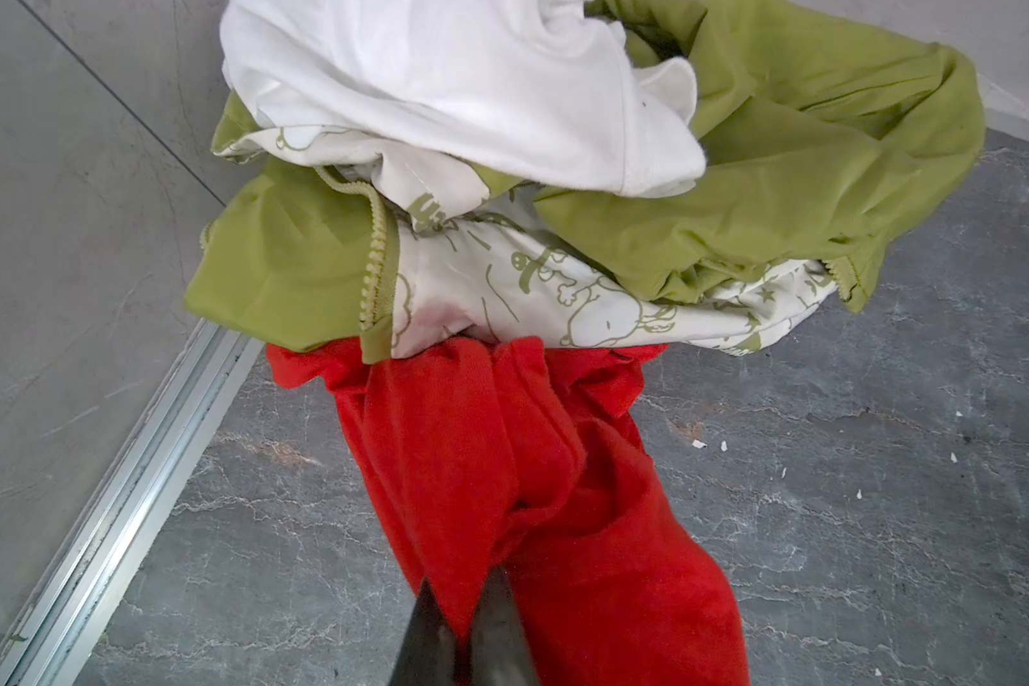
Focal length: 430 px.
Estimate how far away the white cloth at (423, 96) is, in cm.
16.0
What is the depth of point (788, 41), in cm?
21.7
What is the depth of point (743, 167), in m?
0.16
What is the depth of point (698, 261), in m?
0.16
